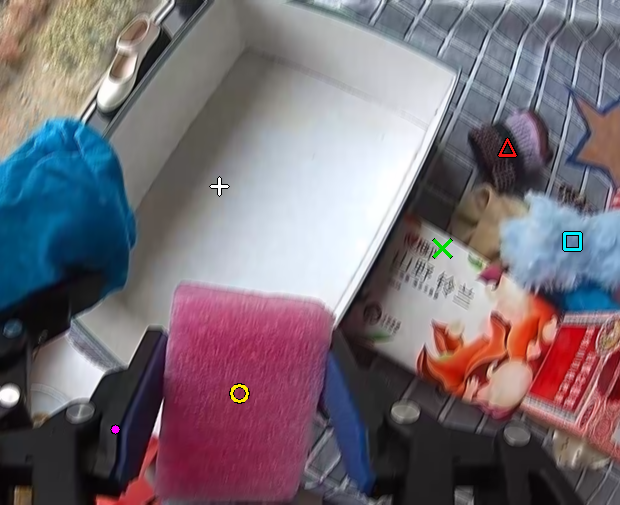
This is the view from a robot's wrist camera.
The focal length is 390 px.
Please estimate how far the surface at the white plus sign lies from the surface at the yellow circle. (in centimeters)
Approximately 25.1 cm.

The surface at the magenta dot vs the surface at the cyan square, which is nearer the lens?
Closer: the surface at the magenta dot

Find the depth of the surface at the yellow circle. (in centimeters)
It's roughly 10.1 cm from the lens.

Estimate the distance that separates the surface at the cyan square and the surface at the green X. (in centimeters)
Straight line: 9.6 cm.

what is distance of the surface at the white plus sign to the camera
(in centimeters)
32.5 cm, roughly.

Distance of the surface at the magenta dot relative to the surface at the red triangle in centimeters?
About 32.1 cm, straight-line.

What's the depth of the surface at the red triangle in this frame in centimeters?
28.2 cm or so.

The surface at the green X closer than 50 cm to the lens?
Yes.

